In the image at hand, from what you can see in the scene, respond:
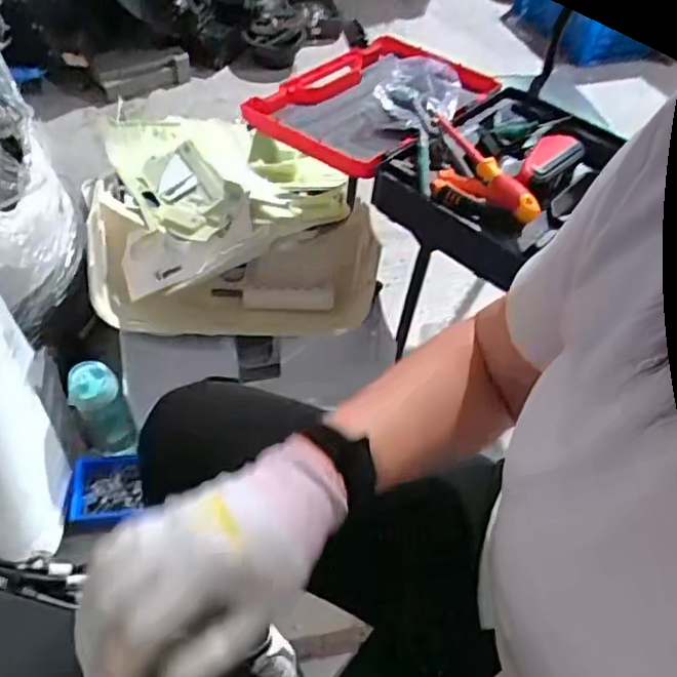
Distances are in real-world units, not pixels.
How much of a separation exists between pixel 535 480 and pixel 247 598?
15.9 cm

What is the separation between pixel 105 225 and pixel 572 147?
2.360 ft

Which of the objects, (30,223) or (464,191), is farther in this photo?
(30,223)

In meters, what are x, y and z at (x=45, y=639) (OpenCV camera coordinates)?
(-0.180, 0.185, 0.363)

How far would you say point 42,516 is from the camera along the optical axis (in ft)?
2.951

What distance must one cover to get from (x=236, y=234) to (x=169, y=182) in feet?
0.628

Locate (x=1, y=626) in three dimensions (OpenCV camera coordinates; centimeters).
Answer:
(-20.7, 17.7, 36.4)

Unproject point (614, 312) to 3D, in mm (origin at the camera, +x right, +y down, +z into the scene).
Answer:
(125, -12, 267)

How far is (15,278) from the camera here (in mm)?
942

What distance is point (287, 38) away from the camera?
1780mm

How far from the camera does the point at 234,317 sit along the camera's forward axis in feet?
3.447

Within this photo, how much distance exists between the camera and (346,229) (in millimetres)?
1050

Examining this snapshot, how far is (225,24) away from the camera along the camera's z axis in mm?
1797

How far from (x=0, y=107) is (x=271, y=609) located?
103.0 centimetres

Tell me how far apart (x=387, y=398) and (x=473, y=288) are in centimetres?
99.5

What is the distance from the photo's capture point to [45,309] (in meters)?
1.019

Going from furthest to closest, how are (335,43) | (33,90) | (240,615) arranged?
1. (335,43)
2. (33,90)
3. (240,615)

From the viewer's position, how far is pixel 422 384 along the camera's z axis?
417 mm

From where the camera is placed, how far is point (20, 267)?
92.5cm

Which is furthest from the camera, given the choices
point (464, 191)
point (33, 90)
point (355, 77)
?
point (33, 90)

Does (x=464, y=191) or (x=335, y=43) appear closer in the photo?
(x=464, y=191)

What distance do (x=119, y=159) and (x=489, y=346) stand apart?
3.409 ft

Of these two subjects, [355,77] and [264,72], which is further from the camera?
[264,72]
